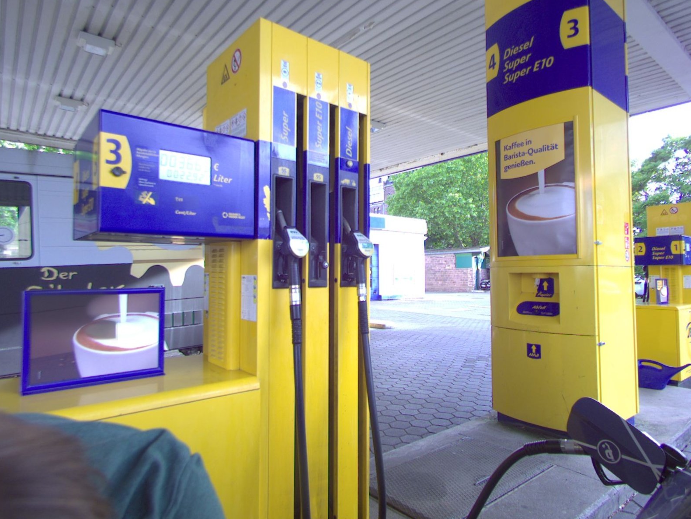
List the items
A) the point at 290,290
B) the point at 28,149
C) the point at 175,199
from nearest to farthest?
the point at 175,199, the point at 28,149, the point at 290,290

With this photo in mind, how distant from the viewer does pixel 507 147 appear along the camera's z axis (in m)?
3.72

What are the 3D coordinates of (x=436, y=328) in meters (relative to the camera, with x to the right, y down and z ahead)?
(2.33, 1.70, 11.16)

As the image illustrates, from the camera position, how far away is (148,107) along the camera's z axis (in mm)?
1201

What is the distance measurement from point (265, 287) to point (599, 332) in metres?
15.1

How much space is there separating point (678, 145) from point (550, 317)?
14.2 m

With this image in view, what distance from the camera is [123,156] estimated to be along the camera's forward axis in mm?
1335

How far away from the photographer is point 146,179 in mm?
1375

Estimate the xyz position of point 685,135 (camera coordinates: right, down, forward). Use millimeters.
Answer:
(17872, -6243, 22995)

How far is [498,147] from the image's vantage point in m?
3.78

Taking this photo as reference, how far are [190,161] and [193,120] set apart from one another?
15 cm

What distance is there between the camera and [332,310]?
414 inches

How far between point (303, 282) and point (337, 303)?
32.1ft

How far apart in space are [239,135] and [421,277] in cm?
2477

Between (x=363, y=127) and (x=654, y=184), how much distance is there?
29873 millimetres

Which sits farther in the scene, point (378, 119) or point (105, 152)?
point (378, 119)

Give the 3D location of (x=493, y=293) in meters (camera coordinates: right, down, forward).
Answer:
(1.31, 0.29, 3.86)

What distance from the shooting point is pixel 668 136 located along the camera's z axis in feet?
75.8

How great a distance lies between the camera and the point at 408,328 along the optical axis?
36.0ft

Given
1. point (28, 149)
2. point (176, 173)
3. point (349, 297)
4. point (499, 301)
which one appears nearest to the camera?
point (176, 173)

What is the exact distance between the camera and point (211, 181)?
1.54m

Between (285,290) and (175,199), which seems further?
(285,290)
